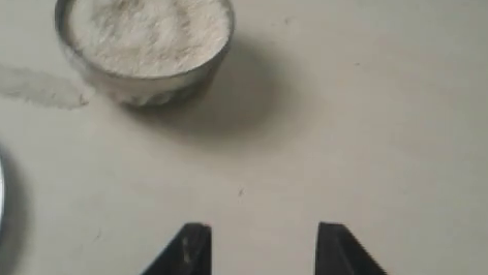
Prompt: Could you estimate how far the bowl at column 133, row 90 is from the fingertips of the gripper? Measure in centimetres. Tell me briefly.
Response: My estimate: 28.1cm.

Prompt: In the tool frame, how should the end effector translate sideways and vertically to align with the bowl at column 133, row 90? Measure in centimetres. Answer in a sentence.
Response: Move the gripper 9.7cm to the left and 3.7cm down.

